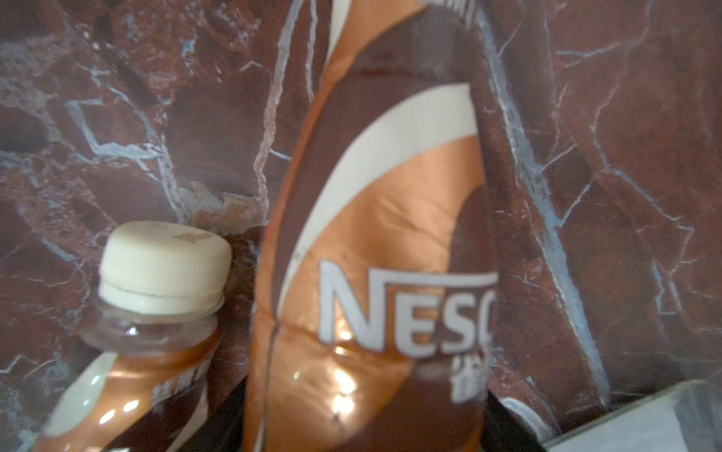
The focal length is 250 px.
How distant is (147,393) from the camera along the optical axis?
0.226 ft

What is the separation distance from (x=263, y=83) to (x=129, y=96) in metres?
0.05

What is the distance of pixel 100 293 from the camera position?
0.225 feet

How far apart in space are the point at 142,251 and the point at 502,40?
0.12 metres

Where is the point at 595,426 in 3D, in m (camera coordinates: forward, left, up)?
(0.112, -0.105, -0.084)

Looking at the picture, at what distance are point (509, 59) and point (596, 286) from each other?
0.290 ft

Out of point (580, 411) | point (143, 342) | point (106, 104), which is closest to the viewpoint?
point (143, 342)

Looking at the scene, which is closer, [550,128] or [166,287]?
[166,287]

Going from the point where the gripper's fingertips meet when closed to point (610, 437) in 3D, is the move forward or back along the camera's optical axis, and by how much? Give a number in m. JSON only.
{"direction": "forward", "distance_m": 0.019}

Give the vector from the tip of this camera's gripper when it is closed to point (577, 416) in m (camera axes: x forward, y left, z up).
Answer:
(0.017, -0.097, -0.028)

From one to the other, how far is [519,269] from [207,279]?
11.1 centimetres

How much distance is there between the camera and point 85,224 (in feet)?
0.32

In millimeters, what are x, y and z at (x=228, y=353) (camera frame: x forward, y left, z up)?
(106, 55, -50)

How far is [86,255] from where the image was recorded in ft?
0.32

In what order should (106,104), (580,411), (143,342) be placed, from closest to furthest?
(143,342), (106,104), (580,411)

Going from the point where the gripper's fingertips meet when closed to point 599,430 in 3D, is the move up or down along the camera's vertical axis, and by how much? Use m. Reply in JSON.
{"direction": "down", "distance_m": 0.035}

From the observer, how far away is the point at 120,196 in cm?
9.4

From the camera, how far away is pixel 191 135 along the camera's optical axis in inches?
3.56

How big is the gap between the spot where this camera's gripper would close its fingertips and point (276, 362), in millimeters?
49

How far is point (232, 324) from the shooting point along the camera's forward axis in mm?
103

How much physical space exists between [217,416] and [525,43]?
0.14 meters

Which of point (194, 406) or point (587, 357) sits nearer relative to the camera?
point (194, 406)

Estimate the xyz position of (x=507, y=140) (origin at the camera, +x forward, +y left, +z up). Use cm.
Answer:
(9.1, -5.3, 2.8)

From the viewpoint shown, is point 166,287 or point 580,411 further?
point 580,411

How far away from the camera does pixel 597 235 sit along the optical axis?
3.82 inches

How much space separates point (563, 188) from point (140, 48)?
15.6 centimetres

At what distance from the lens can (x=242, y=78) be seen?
0.09 metres
